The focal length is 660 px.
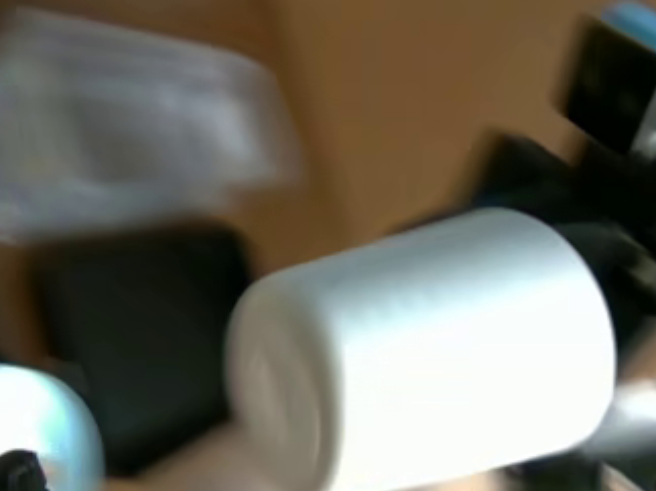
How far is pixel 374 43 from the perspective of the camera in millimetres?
994

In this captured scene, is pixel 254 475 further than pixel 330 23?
No

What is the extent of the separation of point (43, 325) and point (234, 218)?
0.311m

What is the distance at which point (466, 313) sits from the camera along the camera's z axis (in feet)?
0.563

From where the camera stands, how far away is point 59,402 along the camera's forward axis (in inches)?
18.00

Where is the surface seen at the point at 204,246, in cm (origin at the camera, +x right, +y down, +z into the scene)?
(-13.3, 0.2, 71.8)

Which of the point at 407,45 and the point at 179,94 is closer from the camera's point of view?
the point at 179,94

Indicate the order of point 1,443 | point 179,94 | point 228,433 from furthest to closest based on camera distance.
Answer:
1. point 179,94
2. point 228,433
3. point 1,443

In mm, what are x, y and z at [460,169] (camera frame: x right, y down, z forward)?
(189, -108, 940)

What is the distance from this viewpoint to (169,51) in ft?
2.028

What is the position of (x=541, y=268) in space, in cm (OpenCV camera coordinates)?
(6.0, 0.7, 18.2)

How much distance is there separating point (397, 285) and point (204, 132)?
24.75 inches

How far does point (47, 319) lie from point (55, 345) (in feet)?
0.071

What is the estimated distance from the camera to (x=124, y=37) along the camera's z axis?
541 millimetres

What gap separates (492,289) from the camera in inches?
6.95

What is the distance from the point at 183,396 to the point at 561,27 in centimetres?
67.1

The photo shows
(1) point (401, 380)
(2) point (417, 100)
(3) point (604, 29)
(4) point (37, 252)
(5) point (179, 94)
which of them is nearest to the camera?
(1) point (401, 380)

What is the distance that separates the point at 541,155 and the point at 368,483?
0.158 m

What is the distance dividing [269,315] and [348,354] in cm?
3.0

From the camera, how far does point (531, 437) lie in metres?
0.181

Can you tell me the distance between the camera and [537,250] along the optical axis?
0.613ft

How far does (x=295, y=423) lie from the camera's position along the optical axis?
0.171 meters

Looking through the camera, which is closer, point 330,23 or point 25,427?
point 25,427
